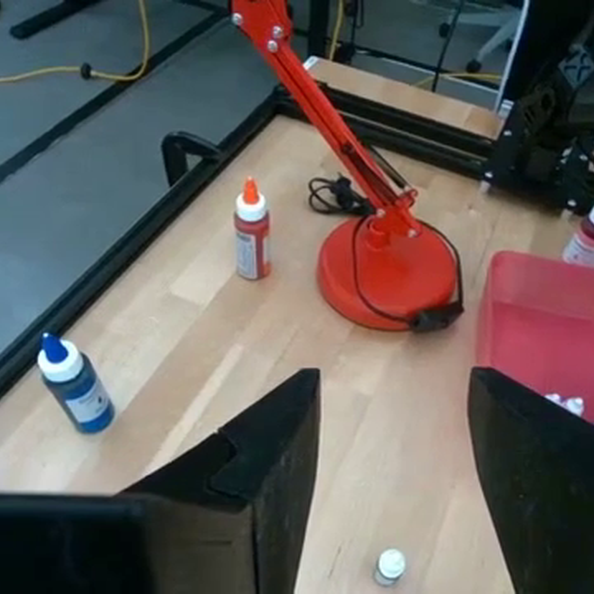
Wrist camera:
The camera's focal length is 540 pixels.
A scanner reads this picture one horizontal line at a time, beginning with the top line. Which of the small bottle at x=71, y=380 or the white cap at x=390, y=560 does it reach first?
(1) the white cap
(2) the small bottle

(2) the small bottle

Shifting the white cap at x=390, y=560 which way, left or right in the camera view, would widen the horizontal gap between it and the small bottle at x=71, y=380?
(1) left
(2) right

(2) right

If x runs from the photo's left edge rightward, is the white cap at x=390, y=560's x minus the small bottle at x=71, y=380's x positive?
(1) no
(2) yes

(2) yes

